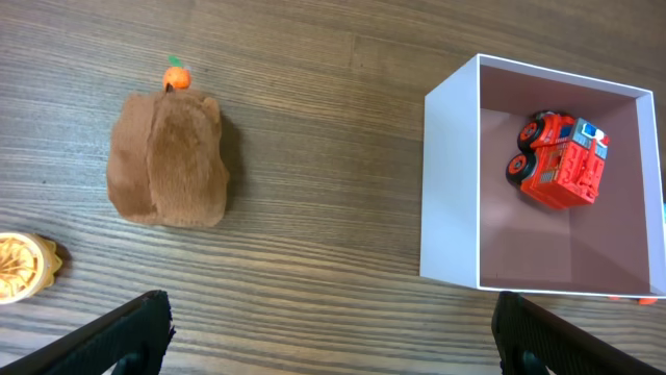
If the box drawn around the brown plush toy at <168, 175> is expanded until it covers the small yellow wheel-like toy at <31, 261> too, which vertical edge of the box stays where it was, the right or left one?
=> right
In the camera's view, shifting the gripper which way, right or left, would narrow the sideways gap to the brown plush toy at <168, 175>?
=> left
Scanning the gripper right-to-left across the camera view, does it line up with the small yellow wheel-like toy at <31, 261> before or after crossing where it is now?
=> after
